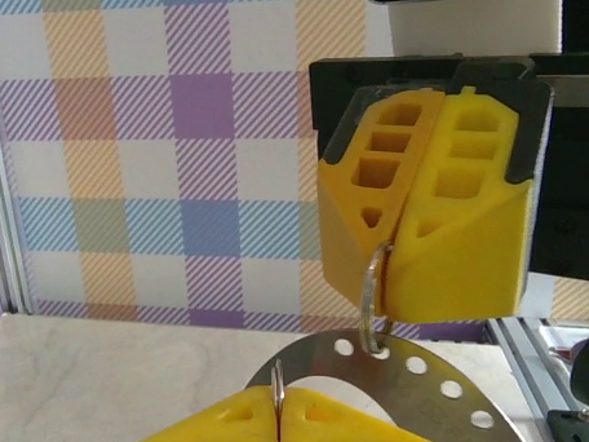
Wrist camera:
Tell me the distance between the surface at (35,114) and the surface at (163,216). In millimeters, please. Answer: 240 mm.
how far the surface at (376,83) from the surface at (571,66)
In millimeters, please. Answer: 56 mm.
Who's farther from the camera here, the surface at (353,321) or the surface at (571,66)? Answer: The surface at (353,321).
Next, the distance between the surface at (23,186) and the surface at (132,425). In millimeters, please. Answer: 449 mm.
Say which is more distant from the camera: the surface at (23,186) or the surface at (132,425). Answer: The surface at (23,186).
